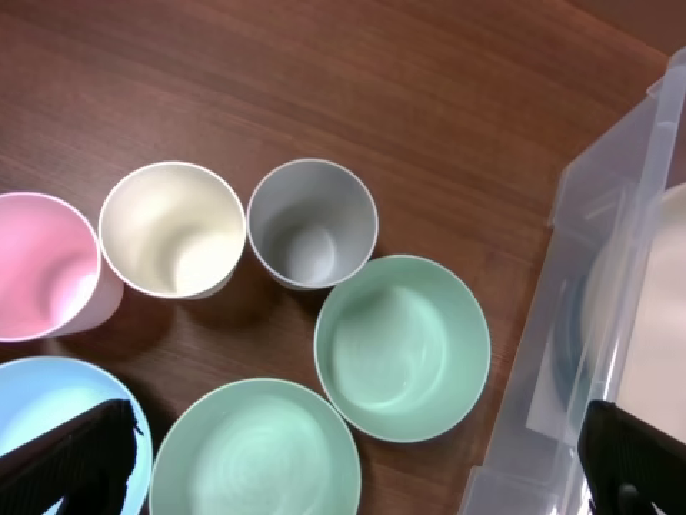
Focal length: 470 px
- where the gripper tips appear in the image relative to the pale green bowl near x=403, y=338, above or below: below
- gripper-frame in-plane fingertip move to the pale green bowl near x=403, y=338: 33 millimeters right / 134 millimeters down
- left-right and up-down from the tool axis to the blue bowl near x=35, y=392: 202 millimeters left / 128 millimeters down
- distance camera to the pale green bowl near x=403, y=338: 348 millimeters
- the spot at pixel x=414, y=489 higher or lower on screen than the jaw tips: lower
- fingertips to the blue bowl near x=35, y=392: 281 millimeters
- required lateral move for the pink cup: left
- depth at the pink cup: 287 millimeters
